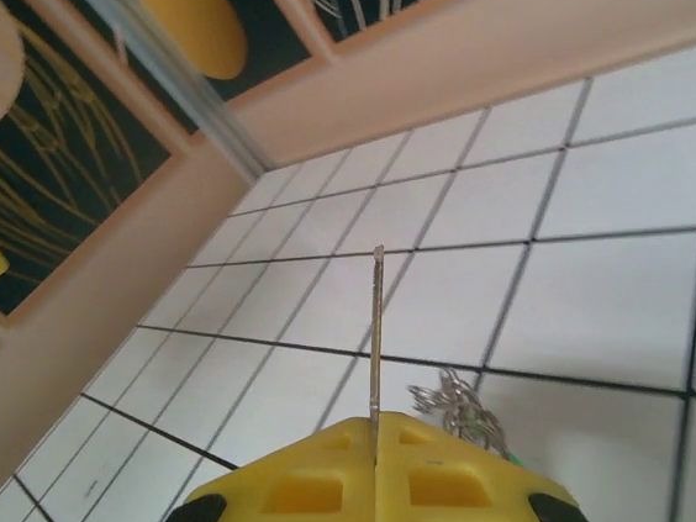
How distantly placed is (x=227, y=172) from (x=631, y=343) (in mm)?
689

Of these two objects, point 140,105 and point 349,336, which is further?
point 140,105

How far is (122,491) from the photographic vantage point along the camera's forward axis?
0.394 m

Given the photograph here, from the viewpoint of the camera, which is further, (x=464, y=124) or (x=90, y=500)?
(x=464, y=124)

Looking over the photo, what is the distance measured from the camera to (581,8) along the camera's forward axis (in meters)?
0.419

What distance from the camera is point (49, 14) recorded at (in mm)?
641

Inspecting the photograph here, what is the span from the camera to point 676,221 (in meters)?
0.263

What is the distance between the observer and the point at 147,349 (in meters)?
0.563

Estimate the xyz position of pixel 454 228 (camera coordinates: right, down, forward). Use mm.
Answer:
(84, -25, 379)

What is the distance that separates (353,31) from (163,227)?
391 millimetres

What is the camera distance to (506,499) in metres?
0.061

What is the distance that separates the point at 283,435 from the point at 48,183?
1.645 ft

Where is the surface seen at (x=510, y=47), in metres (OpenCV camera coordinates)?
(0.162, -0.212, 0.478)

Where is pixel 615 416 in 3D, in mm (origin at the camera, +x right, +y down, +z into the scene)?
(119, 69, 211)

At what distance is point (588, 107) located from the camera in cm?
38.7

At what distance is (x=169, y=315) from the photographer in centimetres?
59.8

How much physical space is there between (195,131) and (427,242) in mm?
521

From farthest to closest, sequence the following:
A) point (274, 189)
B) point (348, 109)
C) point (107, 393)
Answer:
1. point (274, 189)
2. point (348, 109)
3. point (107, 393)

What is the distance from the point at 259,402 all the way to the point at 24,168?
1.545 feet

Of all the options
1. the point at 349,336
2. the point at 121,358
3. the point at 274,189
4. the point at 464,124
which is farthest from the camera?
the point at 274,189

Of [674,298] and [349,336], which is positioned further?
[349,336]

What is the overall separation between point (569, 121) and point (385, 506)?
399 mm

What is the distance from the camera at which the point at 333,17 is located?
0.554 m
